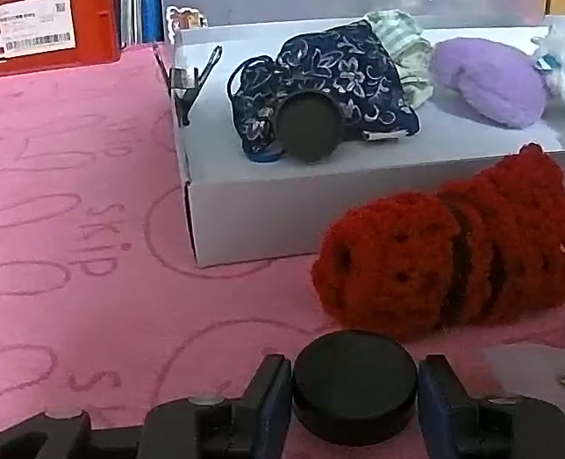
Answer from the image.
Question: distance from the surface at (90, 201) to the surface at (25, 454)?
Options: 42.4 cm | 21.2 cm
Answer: 21.2 cm

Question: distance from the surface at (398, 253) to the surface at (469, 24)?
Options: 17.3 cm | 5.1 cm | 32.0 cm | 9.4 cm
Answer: 32.0 cm

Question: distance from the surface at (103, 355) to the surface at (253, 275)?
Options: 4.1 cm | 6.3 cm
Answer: 6.3 cm

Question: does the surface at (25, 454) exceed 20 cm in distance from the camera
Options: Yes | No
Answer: No

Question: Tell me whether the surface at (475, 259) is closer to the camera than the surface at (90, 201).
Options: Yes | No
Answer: Yes

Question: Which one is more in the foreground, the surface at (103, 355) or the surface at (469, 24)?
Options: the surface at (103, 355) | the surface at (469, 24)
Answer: the surface at (103, 355)

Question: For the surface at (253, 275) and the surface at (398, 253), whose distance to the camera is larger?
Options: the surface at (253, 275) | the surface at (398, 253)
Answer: the surface at (253, 275)

